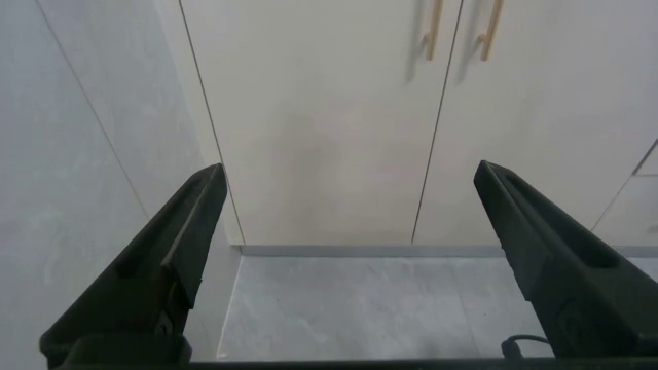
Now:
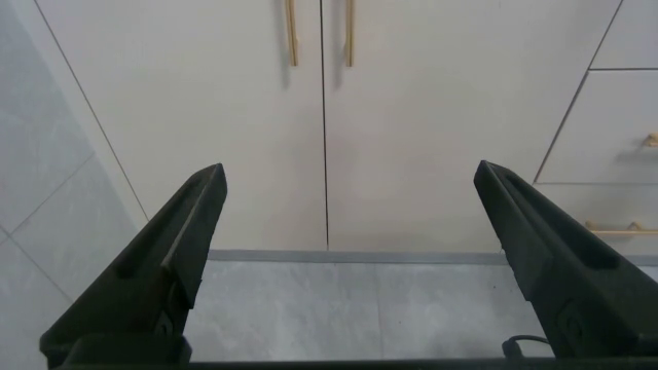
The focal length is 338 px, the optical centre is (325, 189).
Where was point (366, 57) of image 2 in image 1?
[495, 50]
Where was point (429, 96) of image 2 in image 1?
[545, 88]
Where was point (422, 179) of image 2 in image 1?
[517, 171]
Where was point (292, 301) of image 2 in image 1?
[372, 296]
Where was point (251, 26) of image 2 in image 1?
[391, 19]
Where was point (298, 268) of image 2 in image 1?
[371, 263]
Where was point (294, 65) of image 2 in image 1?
[429, 59]
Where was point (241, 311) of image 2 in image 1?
[323, 308]
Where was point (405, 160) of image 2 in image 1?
[506, 153]
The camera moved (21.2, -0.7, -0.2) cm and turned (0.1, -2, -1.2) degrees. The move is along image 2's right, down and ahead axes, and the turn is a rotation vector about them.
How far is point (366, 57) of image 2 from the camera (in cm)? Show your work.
Same point in image 1: (495, 50)
Lens distortion: small
Corrected for the turn = (495, 50) rotated by (-0.1, 2, 1.2) degrees = (513, 52)
Parallax in x = 513 - 366 = 147 px
Pixels from centre = 513 - 325 = 188 px
Depth = (focal length * move right - pixels from centre * move ahead) / parallax = (338 * 21.2 - 188 * (-0.2)) / 147 = (7165.6 - (-37.6)) / 147 = 7203.2 / 147 = 49.0 cm
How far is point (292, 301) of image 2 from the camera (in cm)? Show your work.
Same point in image 1: (372, 296)
Lens distortion: small
Corrected for the turn = (372, 296) rotated by (-0.1, 2, 1.2) degrees = (382, 298)
Parallax in x = 382 - 292 = 90 px
Pixels from centre = 382 - 325 = 57 px
Depth = (focal length * move right - pixels from centre * move ahead) / parallax = (338 * 21.2 - 57 * (-0.2)) / 90 = (7165.6 - (-11.4)) / 90 = 7177 / 90 = 79.7 cm
